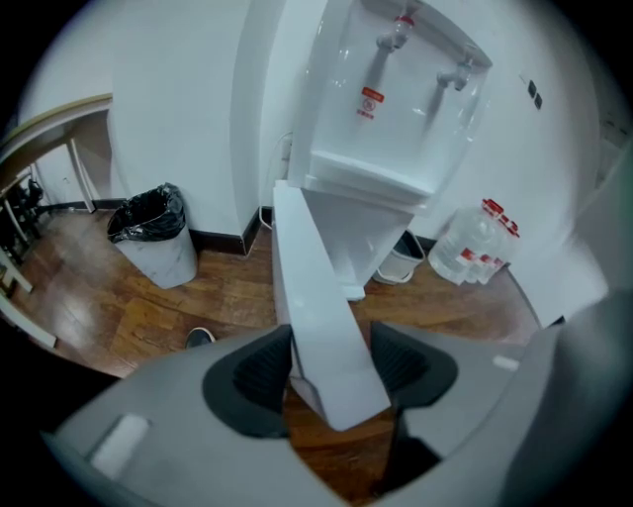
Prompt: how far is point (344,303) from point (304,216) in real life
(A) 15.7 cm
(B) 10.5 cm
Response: (B) 10.5 cm

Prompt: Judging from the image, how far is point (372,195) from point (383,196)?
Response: 1.9 cm

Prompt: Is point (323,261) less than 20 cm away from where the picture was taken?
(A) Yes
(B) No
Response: (A) Yes

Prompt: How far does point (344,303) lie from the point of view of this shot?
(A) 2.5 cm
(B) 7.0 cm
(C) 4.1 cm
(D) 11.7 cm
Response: (D) 11.7 cm

